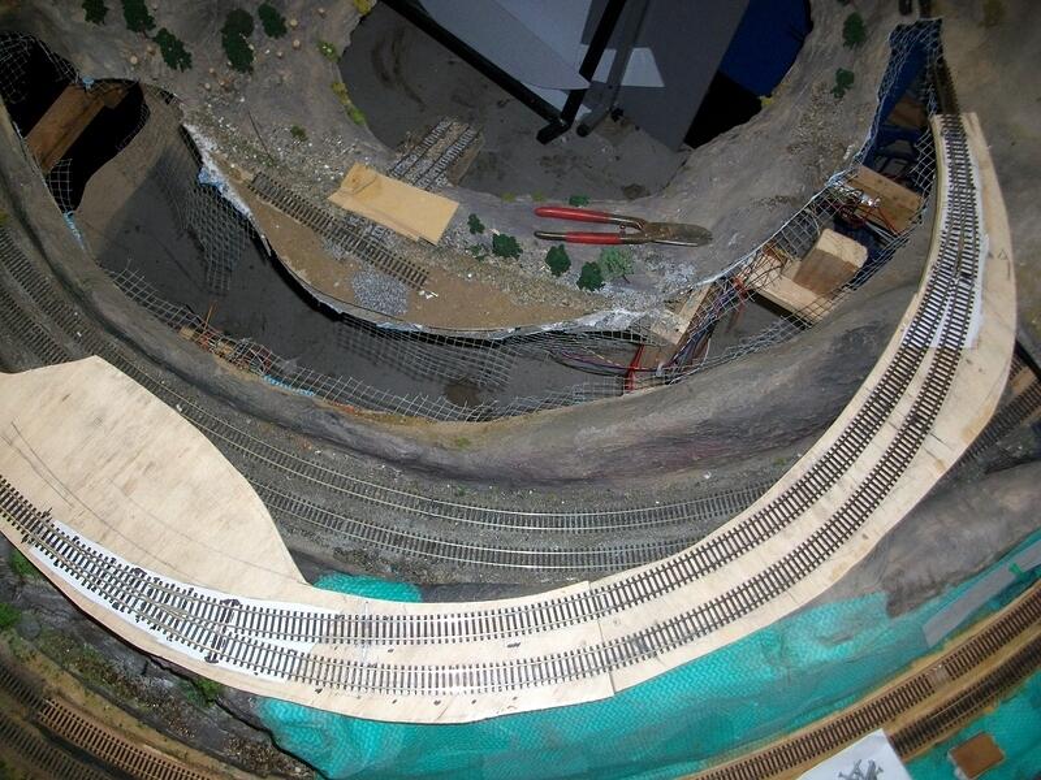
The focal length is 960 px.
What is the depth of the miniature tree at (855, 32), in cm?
143.0
